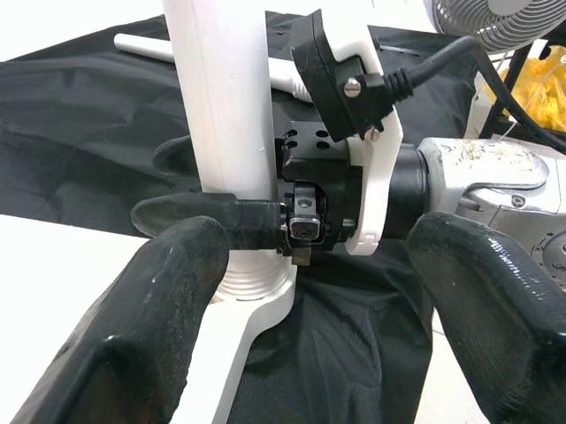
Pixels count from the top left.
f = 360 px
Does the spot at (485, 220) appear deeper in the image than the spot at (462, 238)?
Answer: Yes
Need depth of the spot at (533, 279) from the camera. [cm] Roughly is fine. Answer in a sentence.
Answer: The distance between the camera and the spot at (533, 279) comes out to 6 cm.
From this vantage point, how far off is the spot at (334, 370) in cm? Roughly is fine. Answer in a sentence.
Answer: The spot at (334, 370) appears at a camera distance of 20 cm.
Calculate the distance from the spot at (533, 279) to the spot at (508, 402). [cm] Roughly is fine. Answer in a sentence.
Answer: The spot at (533, 279) and the spot at (508, 402) are 2 cm apart.
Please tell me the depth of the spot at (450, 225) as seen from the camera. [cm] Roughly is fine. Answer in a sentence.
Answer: The image puts the spot at (450, 225) at a depth of 8 cm.
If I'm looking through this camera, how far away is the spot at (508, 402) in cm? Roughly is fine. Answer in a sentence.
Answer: From where the picture was taken, the spot at (508, 402) is about 6 cm away.
